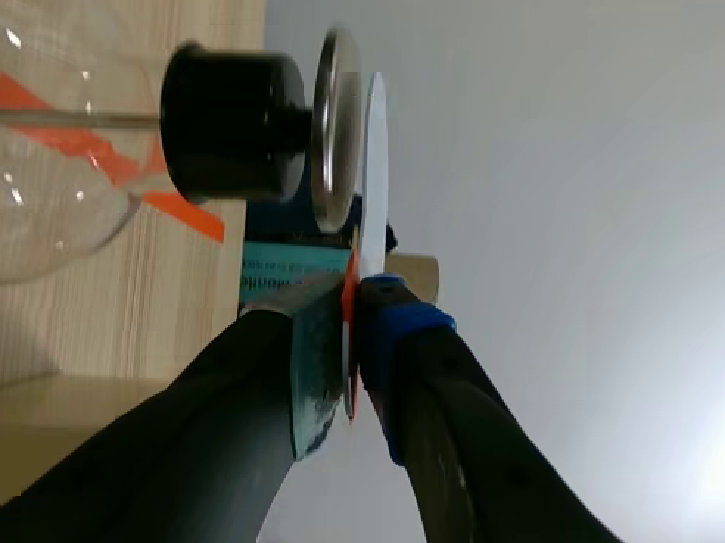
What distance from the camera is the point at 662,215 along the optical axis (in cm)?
104.0

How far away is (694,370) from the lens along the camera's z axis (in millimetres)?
1252

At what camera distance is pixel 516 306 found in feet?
3.955

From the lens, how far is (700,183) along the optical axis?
99.4cm

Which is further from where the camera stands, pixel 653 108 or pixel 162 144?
pixel 653 108

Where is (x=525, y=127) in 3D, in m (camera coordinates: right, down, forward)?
(0.280, -0.248, 0.974)

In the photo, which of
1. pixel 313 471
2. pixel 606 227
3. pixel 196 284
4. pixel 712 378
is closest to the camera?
pixel 196 284

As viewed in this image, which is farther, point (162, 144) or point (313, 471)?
point (313, 471)

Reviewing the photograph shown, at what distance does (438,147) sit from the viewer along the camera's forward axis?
1015 mm

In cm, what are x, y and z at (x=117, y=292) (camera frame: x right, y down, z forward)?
(-15.0, 1.3, 36.5)

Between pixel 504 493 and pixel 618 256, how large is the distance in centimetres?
115.1

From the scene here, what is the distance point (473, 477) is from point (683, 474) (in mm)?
1729

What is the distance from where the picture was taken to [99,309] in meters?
0.344

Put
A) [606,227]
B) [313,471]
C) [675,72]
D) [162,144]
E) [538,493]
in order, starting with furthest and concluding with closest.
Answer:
[313,471], [606,227], [675,72], [162,144], [538,493]

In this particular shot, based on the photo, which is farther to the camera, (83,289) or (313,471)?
(313,471)

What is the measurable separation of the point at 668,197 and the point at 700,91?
197mm

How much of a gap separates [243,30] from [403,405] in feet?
1.798

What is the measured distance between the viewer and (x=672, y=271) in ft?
3.628

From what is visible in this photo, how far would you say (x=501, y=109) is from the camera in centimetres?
96.1

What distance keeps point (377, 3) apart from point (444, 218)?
0.400m

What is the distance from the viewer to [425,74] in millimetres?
942

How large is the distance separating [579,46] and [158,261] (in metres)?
0.761

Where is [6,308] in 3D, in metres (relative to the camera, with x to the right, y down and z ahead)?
(-0.158, 0.017, 0.267)
